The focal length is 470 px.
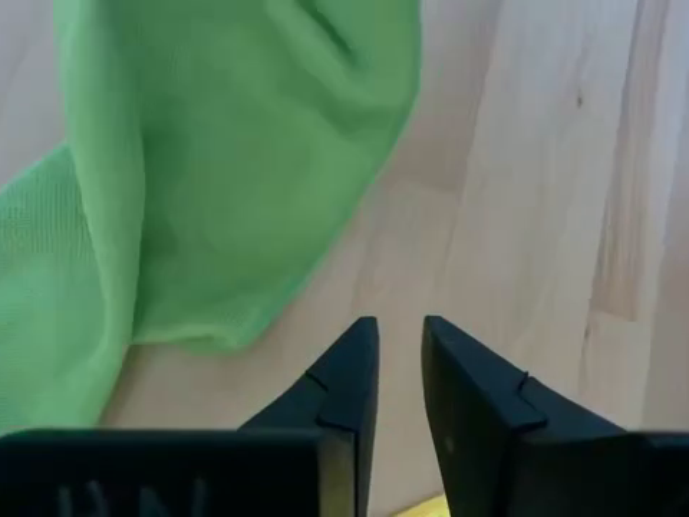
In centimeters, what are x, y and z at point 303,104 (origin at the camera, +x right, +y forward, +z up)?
(-2.2, 25.1, 8.3)

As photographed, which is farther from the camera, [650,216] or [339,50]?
[650,216]

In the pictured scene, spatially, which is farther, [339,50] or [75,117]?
[339,50]

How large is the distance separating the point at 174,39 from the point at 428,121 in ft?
0.469

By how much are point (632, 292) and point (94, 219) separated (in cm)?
30.3

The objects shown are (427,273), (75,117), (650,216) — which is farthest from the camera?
(650,216)

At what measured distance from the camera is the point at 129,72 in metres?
0.221

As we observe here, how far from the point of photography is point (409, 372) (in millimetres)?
250

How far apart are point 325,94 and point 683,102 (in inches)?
9.90

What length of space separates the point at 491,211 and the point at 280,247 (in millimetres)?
126

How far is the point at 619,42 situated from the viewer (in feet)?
1.006

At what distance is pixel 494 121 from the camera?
281 mm

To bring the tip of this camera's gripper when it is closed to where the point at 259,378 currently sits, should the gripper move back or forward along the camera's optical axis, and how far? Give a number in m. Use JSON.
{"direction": "forward", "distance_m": 0.125}

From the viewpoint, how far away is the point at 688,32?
0.319 m

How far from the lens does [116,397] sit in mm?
220

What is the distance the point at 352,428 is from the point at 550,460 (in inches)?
0.96

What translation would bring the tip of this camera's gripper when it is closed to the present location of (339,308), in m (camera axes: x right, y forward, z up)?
(-0.015, 0.138, -0.006)

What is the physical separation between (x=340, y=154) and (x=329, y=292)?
0.245 ft

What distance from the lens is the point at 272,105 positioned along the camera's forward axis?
0.813 ft

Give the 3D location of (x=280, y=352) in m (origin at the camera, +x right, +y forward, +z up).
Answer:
(-0.033, 0.238, -0.048)

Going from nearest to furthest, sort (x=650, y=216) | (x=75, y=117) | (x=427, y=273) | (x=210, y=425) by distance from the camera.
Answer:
(x=75, y=117)
(x=210, y=425)
(x=427, y=273)
(x=650, y=216)

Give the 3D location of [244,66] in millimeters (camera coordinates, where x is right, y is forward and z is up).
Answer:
(-52, 245, 100)

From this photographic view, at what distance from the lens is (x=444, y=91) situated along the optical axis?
0.277 m

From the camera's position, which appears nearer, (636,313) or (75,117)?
(75,117)

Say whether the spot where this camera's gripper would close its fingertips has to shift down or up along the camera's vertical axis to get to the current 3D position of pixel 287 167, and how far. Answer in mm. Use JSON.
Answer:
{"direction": "up", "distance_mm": 68}

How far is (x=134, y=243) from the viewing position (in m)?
0.213

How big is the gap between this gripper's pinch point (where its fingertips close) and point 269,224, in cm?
14.6
